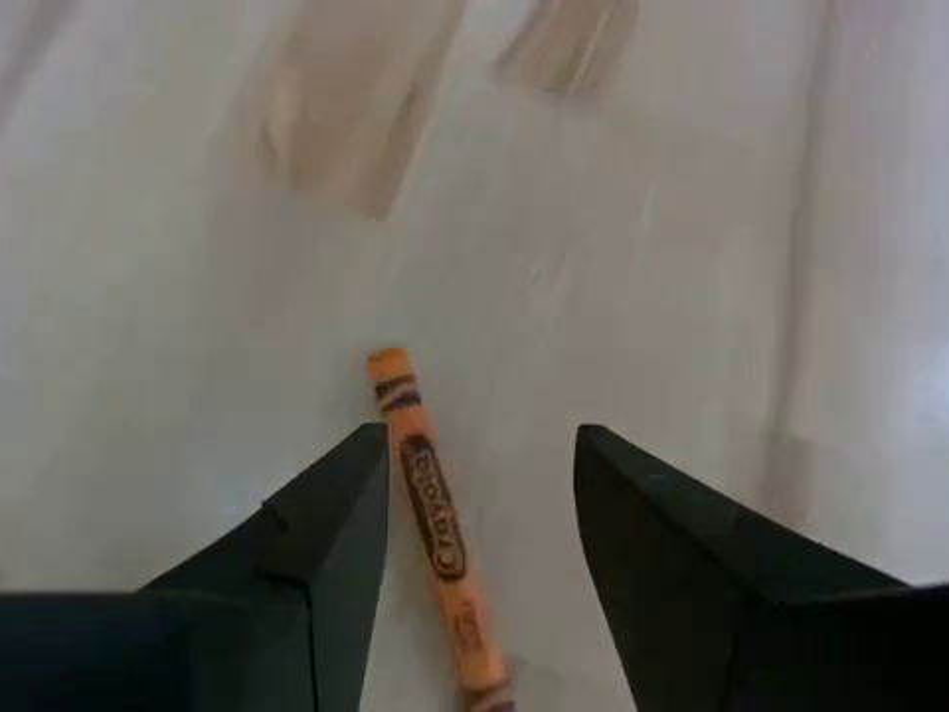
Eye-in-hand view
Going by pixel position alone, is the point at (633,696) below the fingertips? yes
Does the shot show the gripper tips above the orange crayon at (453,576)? yes
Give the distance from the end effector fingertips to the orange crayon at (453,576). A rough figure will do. 3 centimetres
